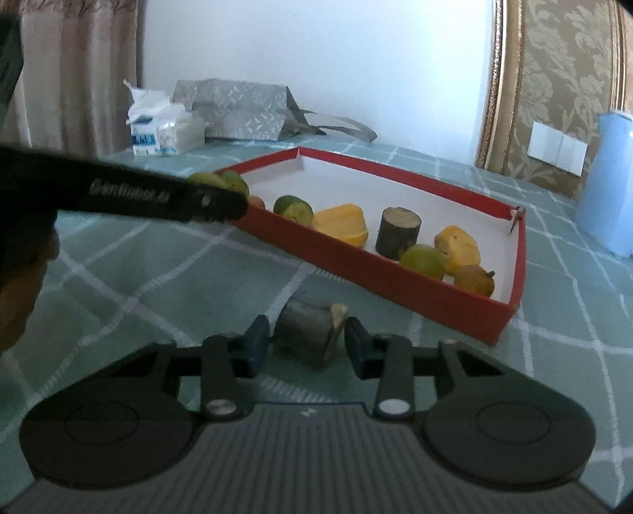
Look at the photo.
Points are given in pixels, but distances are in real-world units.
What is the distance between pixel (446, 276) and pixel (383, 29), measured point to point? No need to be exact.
72 centimetres
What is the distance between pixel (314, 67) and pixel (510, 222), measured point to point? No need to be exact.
70 centimetres
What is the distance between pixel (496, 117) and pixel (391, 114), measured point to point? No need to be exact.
29 centimetres
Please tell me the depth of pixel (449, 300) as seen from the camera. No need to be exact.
17 centimetres
